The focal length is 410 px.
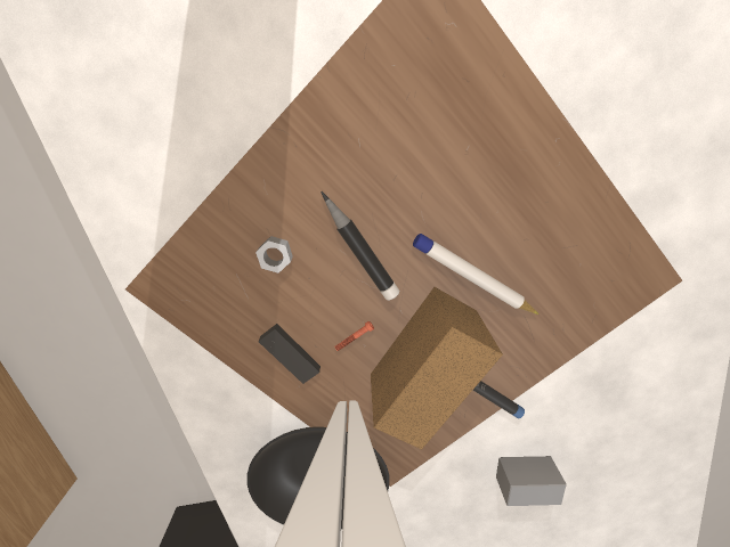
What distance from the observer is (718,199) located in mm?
344

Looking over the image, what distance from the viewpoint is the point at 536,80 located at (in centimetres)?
30.5

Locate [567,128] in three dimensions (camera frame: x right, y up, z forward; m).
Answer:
(0.159, 0.114, 0.318)

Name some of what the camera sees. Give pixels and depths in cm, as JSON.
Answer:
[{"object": "block", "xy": [289, 353], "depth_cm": 37.9}, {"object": "nut", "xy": [268, 261], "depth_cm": 34.7}, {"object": "marker", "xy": [362, 251], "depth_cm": 33.8}, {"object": "bolt", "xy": [355, 335], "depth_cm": 37.8}, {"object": "box", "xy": [430, 368], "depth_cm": 31.3}]

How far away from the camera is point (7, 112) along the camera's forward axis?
1.050 meters

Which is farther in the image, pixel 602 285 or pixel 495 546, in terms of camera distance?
pixel 495 546

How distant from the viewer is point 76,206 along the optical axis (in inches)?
13.12

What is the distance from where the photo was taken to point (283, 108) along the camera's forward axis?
30.9 centimetres

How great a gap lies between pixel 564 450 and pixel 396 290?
0.924 ft

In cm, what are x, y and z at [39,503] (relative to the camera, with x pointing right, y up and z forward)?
(-110.0, -77.6, 137.0)

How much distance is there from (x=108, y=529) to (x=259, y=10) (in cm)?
207.9

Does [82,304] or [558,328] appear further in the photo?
[82,304]

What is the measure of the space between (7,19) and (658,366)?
621mm

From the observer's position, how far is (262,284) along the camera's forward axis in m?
0.363

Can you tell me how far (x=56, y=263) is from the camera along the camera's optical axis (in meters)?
1.212

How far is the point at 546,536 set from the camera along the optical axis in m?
0.503

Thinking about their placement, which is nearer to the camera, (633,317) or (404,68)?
(404,68)

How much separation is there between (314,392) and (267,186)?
0.210 m
